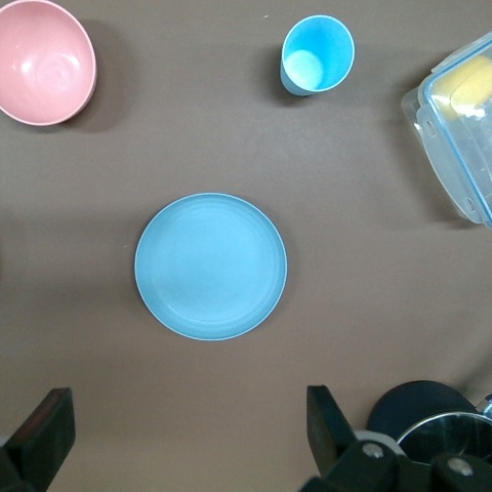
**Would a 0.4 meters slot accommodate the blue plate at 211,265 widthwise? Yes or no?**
Yes

